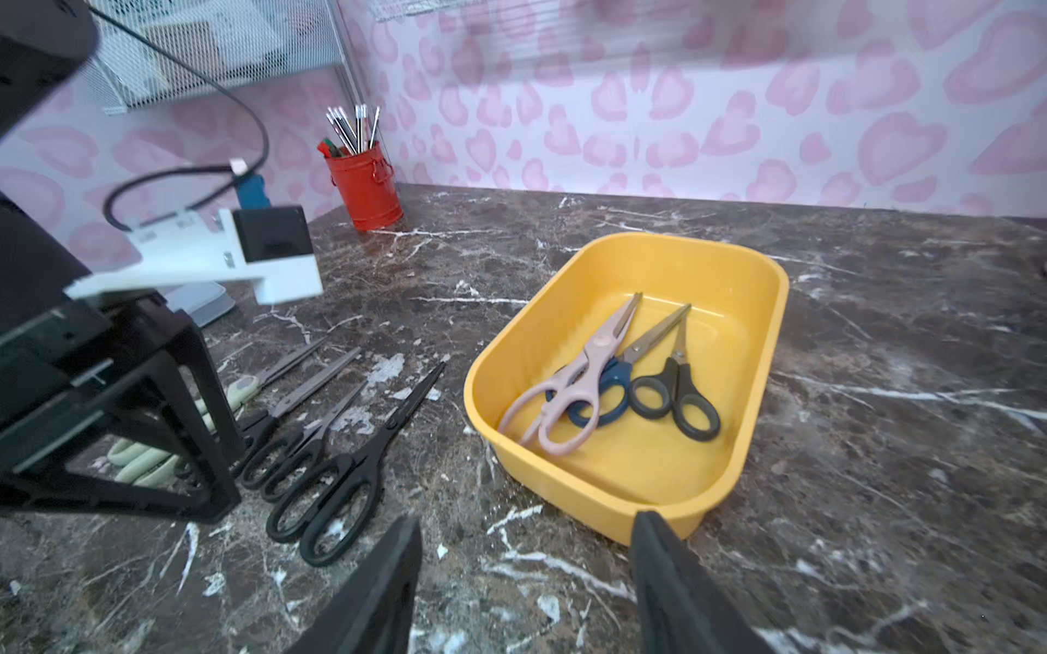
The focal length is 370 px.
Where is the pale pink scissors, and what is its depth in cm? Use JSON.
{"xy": [572, 382], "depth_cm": 29.1}
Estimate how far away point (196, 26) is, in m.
0.508
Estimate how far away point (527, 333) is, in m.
0.290
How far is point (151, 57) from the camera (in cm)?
47.5
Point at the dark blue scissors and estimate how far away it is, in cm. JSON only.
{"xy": [616, 375], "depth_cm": 29.6}
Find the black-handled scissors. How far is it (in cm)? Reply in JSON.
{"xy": [674, 387], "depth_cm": 28.0}
